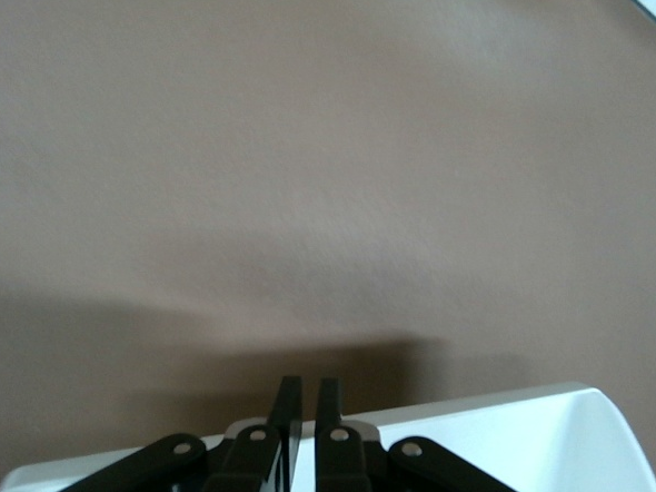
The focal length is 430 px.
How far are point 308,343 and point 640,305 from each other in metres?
0.304

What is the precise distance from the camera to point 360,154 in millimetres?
246

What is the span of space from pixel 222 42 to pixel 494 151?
0.589ft

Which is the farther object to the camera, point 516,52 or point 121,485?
point 516,52

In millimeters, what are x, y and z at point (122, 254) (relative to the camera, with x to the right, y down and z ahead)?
(-97, 4, 205)

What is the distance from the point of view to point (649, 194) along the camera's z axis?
351 millimetres

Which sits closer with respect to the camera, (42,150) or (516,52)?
(42,150)

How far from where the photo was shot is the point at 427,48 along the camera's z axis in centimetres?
25.6

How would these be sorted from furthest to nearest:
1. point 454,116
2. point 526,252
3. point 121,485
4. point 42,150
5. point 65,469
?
point 526,252 > point 454,116 > point 42,150 > point 65,469 > point 121,485

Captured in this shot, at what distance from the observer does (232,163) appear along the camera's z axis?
22.0 centimetres

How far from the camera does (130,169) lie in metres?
0.202

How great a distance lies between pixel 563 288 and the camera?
1.056 feet

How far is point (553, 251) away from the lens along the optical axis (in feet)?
1.028

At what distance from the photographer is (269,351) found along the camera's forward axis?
23.7 cm

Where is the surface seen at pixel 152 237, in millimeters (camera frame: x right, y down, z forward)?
(-84, -4, 209)

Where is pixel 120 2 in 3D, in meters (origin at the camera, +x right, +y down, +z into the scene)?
(-0.092, -0.108, 0.195)

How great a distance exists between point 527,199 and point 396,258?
0.369 feet

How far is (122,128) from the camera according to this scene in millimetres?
200

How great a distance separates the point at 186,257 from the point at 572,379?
0.309 meters

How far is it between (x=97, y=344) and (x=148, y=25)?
0.492 ft

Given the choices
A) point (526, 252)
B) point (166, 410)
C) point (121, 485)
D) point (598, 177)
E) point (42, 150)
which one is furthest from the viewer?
point (598, 177)

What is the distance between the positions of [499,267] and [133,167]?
234 millimetres
